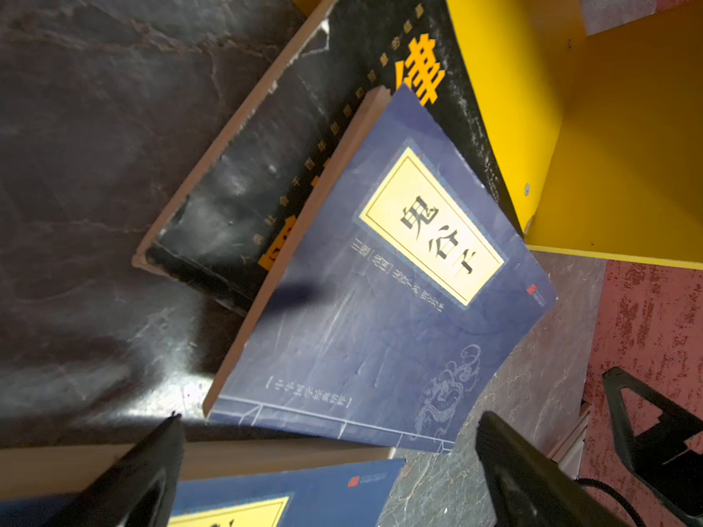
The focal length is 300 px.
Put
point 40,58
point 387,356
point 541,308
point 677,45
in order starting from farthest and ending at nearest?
point 677,45
point 541,308
point 387,356
point 40,58

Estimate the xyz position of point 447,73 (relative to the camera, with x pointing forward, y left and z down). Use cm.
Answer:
(14.0, -4.4, -8.2)

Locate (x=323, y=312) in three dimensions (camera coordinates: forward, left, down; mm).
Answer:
(120, 12, 19)

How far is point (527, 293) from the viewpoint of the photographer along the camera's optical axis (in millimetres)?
201

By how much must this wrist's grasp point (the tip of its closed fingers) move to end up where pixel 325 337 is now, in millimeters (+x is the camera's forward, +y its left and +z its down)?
(31, 4, -21)

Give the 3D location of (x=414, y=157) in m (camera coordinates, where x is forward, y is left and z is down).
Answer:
(0.116, -0.024, -0.038)

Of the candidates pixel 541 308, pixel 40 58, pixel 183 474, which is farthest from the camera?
pixel 541 308

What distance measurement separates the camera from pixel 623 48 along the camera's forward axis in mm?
261

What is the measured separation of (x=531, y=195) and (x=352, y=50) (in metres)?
0.225

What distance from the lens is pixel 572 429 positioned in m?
0.563

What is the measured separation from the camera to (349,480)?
0.523 ft

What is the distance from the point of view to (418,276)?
0.145 m

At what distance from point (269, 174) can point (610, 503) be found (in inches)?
34.18

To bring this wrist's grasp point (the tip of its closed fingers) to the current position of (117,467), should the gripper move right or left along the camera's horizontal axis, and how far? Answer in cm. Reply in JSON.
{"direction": "left", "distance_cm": 4.9}

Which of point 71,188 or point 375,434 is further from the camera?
point 375,434

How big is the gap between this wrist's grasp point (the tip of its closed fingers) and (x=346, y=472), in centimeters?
8.1

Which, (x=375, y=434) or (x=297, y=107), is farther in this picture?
(x=375, y=434)

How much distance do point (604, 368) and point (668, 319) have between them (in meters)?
0.132

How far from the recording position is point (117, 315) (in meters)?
0.094

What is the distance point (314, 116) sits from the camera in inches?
4.14

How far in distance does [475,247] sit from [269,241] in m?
0.104

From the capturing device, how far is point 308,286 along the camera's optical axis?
11.2cm

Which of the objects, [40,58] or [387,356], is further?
[387,356]

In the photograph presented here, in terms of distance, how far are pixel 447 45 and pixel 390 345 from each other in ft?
0.434

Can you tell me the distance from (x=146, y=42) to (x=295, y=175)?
0.060m

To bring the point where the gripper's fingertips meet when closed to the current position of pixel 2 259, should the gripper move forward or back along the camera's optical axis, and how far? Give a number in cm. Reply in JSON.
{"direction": "back", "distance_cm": 1.9}

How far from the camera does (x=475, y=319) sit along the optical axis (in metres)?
0.187
